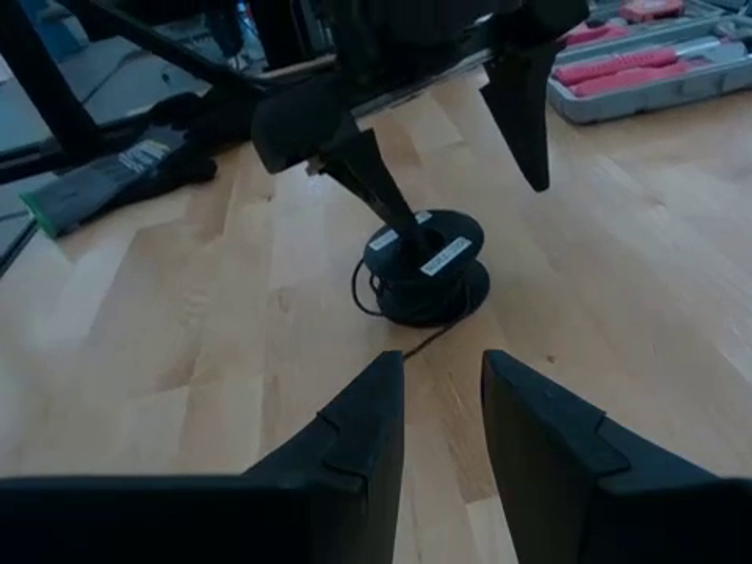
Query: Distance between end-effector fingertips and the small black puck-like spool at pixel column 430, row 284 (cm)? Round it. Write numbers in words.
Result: sixteen centimetres
